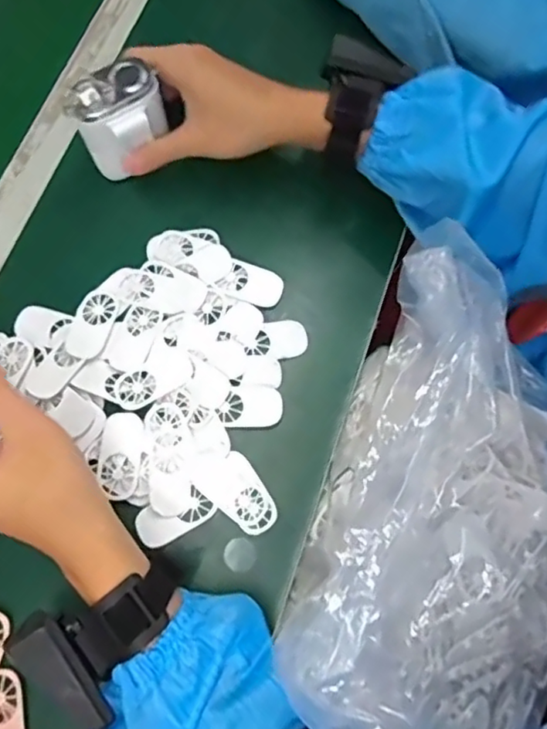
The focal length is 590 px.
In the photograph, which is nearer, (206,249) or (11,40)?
(206,249)

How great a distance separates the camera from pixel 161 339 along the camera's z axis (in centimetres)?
44.1

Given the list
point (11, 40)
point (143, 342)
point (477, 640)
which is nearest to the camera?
point (477, 640)

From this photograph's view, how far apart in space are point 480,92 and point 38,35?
69.0 centimetres

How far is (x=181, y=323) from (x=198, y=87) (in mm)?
176

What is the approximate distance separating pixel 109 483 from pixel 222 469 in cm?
7.9

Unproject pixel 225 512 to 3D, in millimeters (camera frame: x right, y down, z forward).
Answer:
(-34, 101, 415)

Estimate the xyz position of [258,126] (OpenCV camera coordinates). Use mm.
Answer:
(-12, -178, 427)

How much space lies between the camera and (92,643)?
1.110 feet

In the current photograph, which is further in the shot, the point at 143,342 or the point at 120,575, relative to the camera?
the point at 143,342

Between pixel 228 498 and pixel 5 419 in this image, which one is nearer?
pixel 5 419

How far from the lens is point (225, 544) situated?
41.1cm

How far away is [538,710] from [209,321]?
33.2 centimetres

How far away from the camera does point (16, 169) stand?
48.8cm

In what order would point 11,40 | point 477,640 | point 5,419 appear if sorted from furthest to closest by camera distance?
1. point 11,40
2. point 477,640
3. point 5,419

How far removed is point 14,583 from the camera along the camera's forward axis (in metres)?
0.40

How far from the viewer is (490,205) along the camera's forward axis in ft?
1.29

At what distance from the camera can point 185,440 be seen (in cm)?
42.3

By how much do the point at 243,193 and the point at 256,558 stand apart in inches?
11.41

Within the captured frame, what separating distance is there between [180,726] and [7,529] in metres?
0.14

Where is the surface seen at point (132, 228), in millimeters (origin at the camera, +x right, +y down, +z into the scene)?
(-124, -119, 502)

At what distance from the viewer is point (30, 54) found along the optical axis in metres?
0.82

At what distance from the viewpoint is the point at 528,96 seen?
1.529 feet
